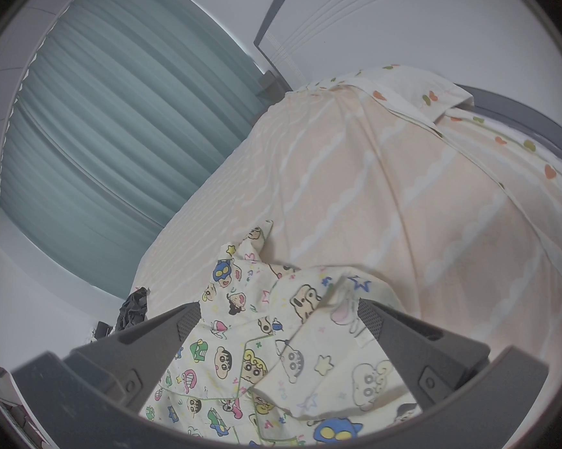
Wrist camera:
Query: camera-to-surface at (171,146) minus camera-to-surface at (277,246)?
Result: ~87.9 centimeters.
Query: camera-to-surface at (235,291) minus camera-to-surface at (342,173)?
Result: ~5.1 centimeters.
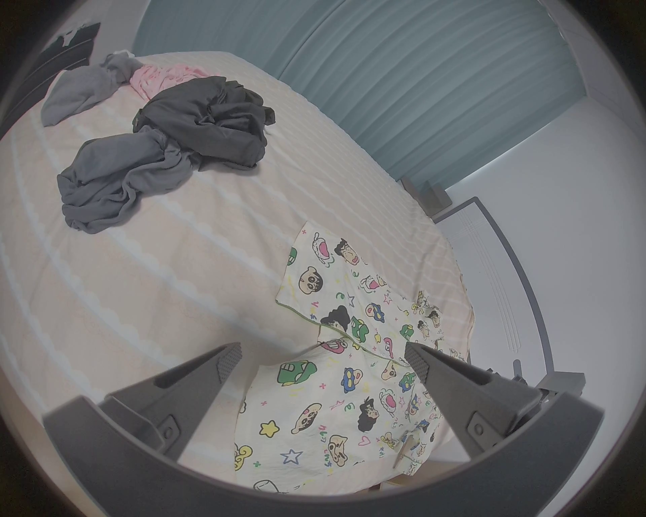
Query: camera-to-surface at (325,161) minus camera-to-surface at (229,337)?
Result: ~36.1 centimeters.
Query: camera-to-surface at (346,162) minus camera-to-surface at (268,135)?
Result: ~26.9 centimeters.
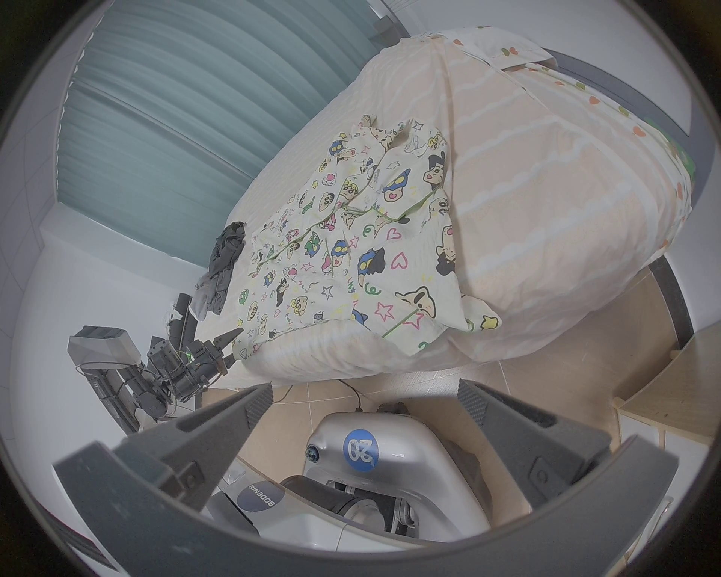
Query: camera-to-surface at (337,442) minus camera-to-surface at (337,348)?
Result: ~10.8 centimeters.
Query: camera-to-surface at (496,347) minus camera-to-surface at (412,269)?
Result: ~6.5 centimeters.
